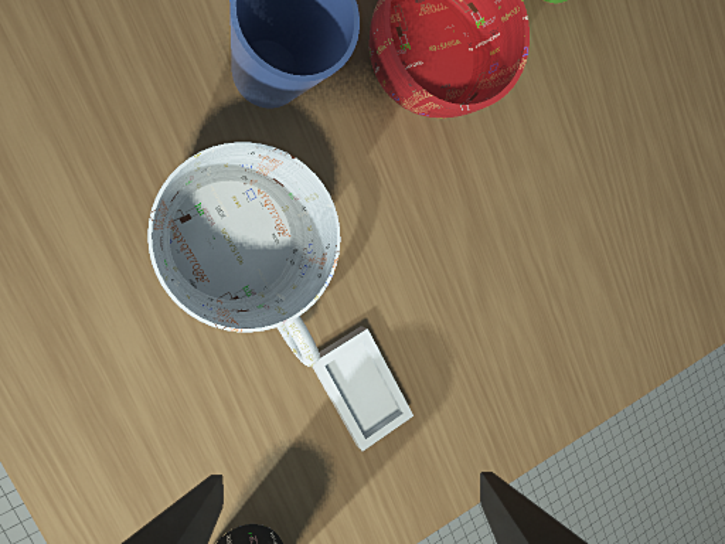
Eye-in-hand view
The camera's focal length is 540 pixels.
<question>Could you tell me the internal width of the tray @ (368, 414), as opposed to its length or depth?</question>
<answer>3.3 cm</answer>
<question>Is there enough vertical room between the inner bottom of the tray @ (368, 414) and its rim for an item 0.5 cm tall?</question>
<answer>Yes</answer>
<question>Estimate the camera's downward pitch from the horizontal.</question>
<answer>71°</answer>
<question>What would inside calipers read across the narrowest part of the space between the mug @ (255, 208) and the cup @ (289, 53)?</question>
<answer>3.5 cm</answer>
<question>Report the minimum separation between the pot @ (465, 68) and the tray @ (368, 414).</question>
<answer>15.5 cm</answer>
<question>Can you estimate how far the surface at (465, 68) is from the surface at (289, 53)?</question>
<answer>13.6 cm</answer>
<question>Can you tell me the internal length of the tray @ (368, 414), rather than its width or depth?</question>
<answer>6.3 cm</answer>
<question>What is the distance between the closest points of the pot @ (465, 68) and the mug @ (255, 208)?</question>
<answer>9.8 cm</answer>
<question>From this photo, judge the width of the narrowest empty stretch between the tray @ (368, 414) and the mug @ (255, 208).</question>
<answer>2.4 cm</answer>
